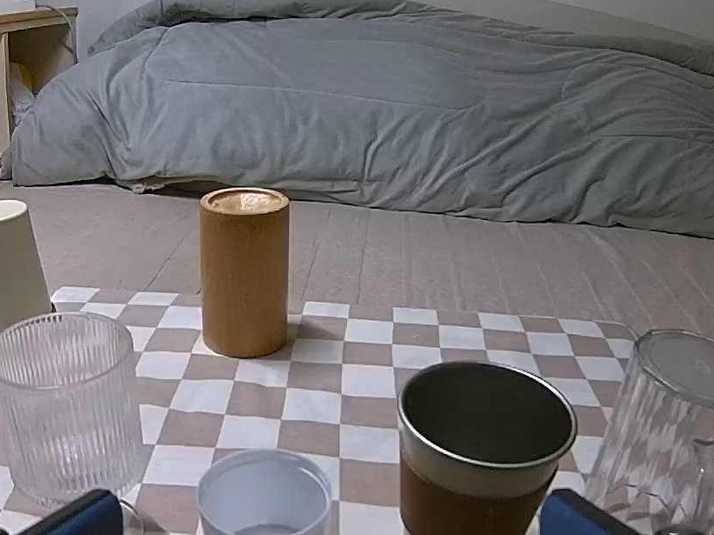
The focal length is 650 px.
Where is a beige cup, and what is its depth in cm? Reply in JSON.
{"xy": [6, 266], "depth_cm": 49.9}
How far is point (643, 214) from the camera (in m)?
1.12
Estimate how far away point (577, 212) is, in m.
1.12
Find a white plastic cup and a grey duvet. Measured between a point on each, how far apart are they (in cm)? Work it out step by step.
White plastic cup: at (262, 501), depth ≈ 33.3 cm
Grey duvet: at (363, 101), depth ≈ 111.8 cm
Gap in the image plane ≈ 51.5 cm
Depth gap = 111.8 − 33.3 = 78.5 cm
Total distance = √(gap in the image plane² + depth gap²) = √(51.5² + 78.5²) = 93.9 cm
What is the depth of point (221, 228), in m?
0.47
